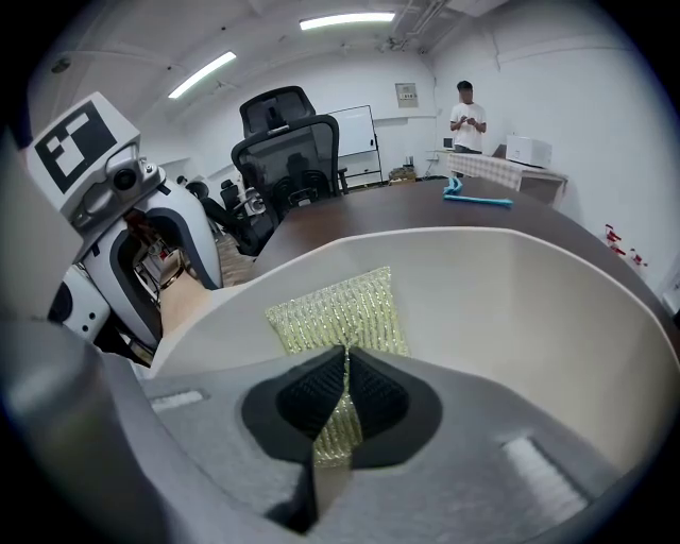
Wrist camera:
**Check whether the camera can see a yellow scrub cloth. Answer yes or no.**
yes

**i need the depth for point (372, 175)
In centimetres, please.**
331.1

